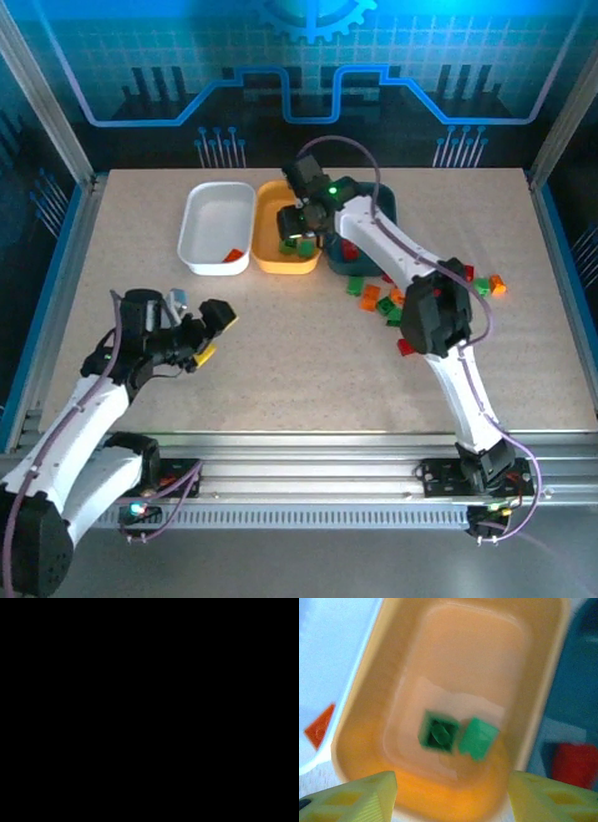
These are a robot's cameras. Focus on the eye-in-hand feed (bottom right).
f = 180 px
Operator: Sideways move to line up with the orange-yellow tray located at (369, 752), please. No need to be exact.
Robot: Roughly 90mm to the left for the orange-yellow tray located at (369, 752).
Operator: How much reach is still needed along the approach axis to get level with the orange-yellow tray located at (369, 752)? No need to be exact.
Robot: Estimated 92mm.
